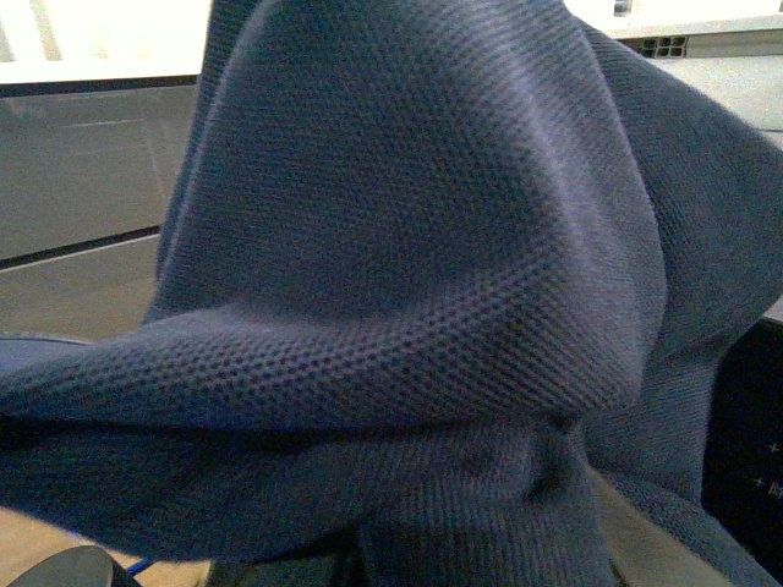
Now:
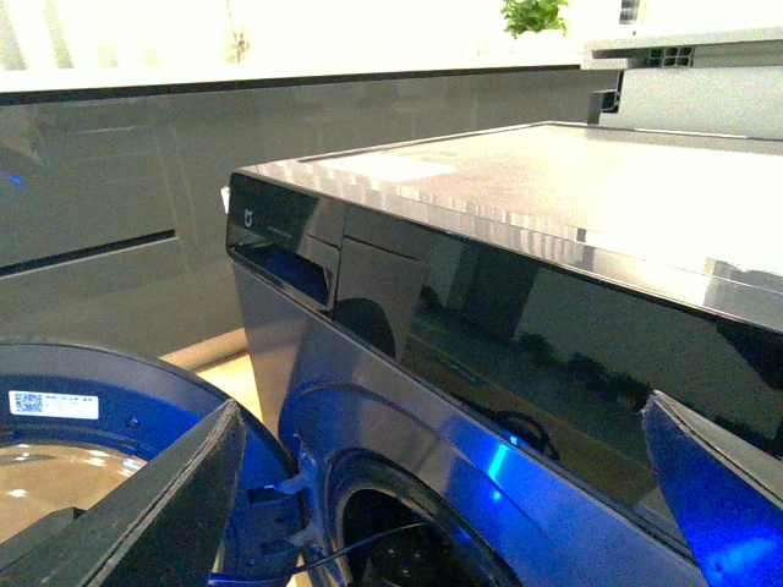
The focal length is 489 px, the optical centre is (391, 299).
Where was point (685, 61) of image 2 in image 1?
[678, 51]
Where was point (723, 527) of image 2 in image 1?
on the gripper
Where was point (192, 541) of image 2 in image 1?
on the gripper
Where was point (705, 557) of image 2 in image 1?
on the gripper
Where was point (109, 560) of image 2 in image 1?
on the gripper
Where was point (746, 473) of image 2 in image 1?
on the gripper
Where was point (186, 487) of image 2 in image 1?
on the gripper
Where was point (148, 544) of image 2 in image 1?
on the gripper
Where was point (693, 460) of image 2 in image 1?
on the gripper
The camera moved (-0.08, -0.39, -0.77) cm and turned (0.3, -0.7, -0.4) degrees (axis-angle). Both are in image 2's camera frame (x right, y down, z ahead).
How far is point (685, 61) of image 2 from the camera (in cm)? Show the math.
Same point in image 1: (678, 51)
Lens distortion: small
Without the rotation = (678, 51) rotated by (-0.3, 0.7, 0.4) degrees = (687, 54)
Parallax in y = 54 - 61 = -7 px, too small to triangulate
Depth by eye ≈ 75.8 cm
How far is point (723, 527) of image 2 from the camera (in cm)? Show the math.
Same point in image 1: it moves with the camera, so can't triangulate
Depth by eye ≈ 7.8 cm
